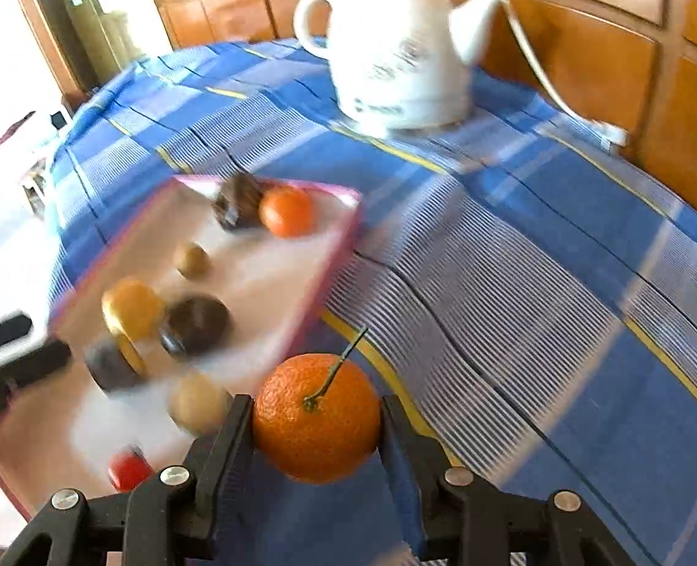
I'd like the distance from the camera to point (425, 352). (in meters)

0.204 m

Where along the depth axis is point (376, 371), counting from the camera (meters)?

0.189 m

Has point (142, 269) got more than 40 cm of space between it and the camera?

no

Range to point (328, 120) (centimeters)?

40.5 cm

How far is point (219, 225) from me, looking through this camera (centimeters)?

29.9 cm

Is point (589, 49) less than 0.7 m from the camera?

yes

